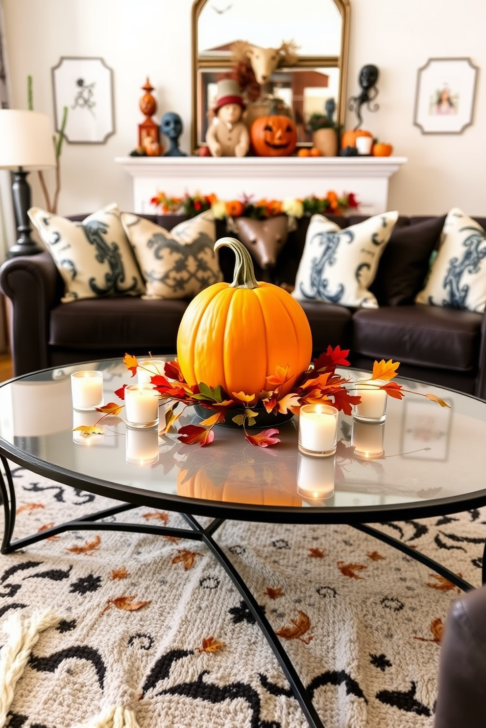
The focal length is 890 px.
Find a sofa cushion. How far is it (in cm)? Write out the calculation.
Pixel: (117, 324)
Edges: (50, 327), (180, 321)
Apparent span = √((180 − 50)² + (327 − 321)²) = 130 px
True span ≈ 48.9 cm
Distance from the camera = focal length × true span ÷ apparent span = 890 × 48.9 ÷ 130 = 334.8 cm
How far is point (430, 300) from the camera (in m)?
3.537
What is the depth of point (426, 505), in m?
1.912
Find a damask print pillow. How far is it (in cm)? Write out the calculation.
Pixel: (91, 253)
Edges: (31, 208), (142, 292)
Apparent span = √((142 − 31)² + (292 − 208)²) = 139 px
True span ≈ 54.8 cm
Distance from the camera = focal length × true span ÷ apparent span = 890 × 54.8 ÷ 139 = 350.9 cm
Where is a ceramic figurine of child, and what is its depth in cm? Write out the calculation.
Pixel: (228, 123)
Edges: (228, 79), (228, 156)
Apparent span = 156 − 79 = 77 px
True span ≈ 36.7 cm
Distance from the camera = focal length × true span ÷ apparent span = 890 × 36.7 ÷ 77 = 424.2 cm
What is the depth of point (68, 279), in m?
3.478
